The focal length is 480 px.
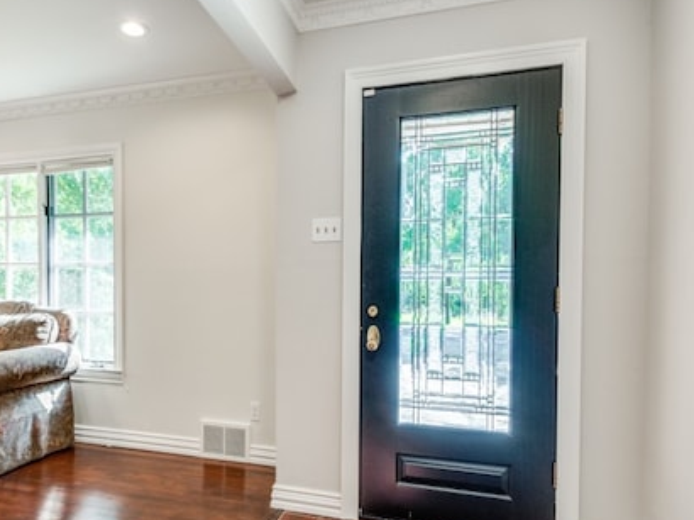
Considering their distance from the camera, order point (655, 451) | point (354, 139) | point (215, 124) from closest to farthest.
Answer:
point (655, 451)
point (354, 139)
point (215, 124)

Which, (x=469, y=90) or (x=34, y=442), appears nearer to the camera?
(x=469, y=90)

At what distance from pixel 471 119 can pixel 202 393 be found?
2328 millimetres

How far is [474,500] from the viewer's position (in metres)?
2.24

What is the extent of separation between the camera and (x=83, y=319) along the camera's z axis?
11.2ft

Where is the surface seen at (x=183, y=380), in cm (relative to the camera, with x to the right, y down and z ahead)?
(-115, 84, 317)

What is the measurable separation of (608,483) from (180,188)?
115 inches

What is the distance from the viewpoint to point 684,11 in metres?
2.02

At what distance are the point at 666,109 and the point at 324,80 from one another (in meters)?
1.43

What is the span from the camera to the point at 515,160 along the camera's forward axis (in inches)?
91.1

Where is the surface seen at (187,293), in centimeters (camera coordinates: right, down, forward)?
(-112, 24, 321)

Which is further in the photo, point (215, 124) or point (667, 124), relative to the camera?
point (215, 124)

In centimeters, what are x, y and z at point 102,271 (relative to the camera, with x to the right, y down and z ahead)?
(-185, 9, 339)

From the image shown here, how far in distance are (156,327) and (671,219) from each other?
2.90m

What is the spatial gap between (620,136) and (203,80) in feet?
7.93

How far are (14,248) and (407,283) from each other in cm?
315

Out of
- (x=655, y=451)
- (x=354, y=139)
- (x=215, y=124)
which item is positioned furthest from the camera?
(x=215, y=124)

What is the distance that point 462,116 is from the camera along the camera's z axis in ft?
7.78

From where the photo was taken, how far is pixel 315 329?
2.44 meters

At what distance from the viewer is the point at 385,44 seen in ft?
8.08

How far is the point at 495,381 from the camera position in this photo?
227 cm

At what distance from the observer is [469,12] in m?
2.41

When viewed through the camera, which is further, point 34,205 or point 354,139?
point 34,205
